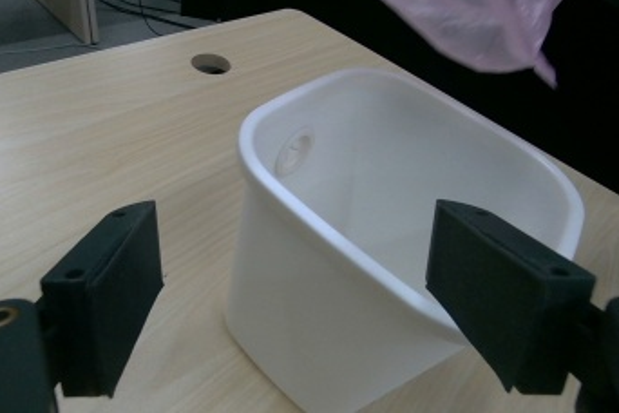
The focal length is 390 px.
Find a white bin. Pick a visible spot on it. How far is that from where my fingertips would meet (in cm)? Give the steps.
Where the fingertips would meet: pixel (299, 218), depth ≈ 11.2 cm
White bin: pixel (361, 145), depth ≈ 23.7 cm
Ahead = object depth - fingertip depth = 23.7 - 11.2 = 12.5 cm
Right of the fingertips ≈ 4.9 cm
Down from the fingertips ≈ -3.6 cm
Distance = √(ahead² + right² + down²) = √(12.5² + 4.9² + (-3.6)²) = 13.9 cm
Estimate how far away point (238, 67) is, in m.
0.495
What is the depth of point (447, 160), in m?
0.212
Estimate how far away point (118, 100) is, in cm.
40.5
